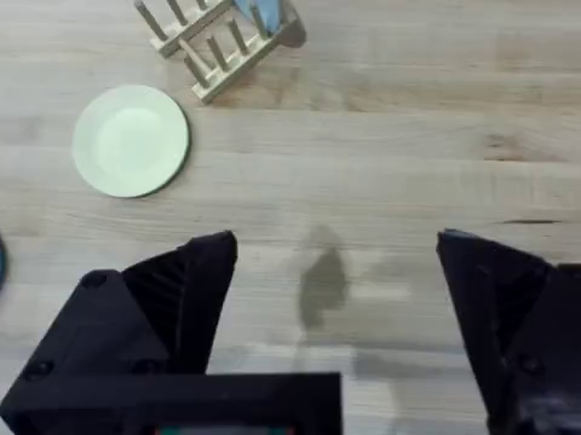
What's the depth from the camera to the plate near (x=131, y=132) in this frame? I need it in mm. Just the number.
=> 440
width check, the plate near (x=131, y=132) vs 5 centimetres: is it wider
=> Yes
